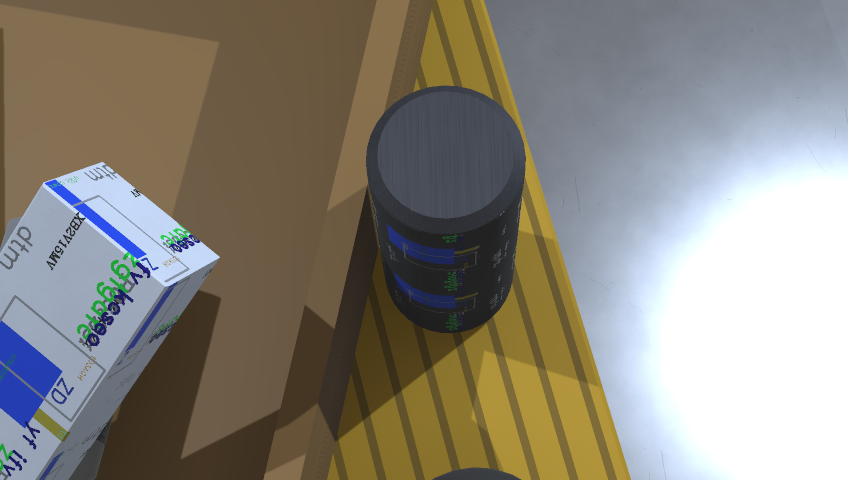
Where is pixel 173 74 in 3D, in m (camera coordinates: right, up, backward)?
(-0.110, 0.072, -0.627)

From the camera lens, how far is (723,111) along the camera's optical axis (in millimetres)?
1398

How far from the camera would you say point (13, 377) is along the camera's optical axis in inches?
17.75

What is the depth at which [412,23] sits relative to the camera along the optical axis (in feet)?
1.896

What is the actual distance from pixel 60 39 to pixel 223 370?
17.0 centimetres

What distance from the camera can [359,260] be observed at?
0.548 meters

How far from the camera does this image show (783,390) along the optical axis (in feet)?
4.296

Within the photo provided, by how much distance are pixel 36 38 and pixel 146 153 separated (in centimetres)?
7.6

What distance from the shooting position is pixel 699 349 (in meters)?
1.324

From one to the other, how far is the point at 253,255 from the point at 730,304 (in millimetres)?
820

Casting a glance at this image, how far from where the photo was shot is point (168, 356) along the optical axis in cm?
58.7

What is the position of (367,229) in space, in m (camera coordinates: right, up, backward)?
(-0.022, 0.004, -0.555)

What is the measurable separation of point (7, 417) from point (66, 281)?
0.052 m

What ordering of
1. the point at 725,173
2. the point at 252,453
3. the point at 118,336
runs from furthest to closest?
the point at 725,173 → the point at 252,453 → the point at 118,336

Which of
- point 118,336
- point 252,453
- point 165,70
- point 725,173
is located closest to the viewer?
point 118,336

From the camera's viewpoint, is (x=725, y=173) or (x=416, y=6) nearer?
(x=416, y=6)

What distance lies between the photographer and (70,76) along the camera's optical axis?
62.8 cm

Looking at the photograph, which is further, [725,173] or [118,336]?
[725,173]

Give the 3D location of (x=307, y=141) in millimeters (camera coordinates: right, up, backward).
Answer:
(-50, 42, -616)

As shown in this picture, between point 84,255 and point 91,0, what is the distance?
9.40 inches

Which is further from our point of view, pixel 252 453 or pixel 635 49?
pixel 635 49

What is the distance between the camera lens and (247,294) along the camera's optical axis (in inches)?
23.40

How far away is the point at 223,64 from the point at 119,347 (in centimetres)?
22.0
